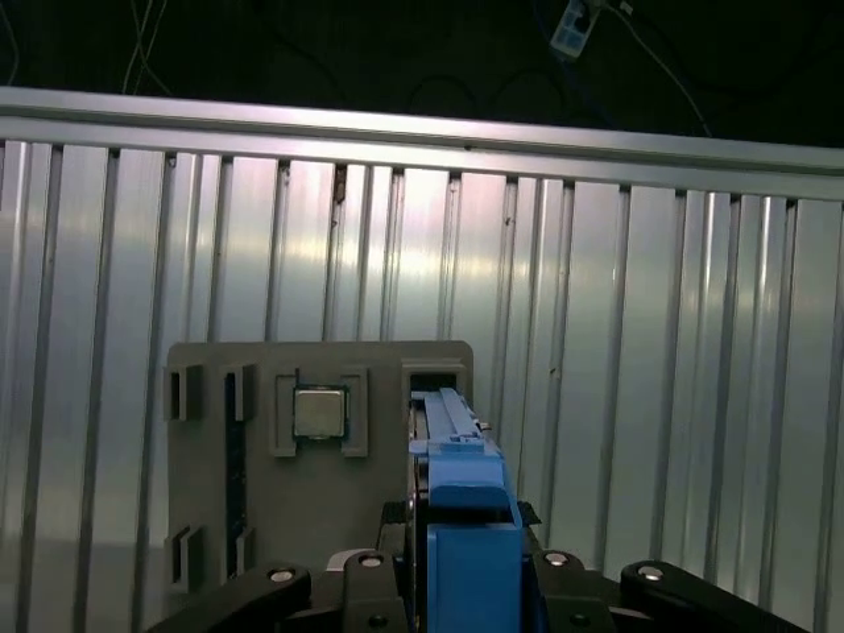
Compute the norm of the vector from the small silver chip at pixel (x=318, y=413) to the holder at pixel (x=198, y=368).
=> 8.6 cm.
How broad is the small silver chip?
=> 3.3 cm.
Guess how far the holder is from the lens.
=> 34.6 cm.
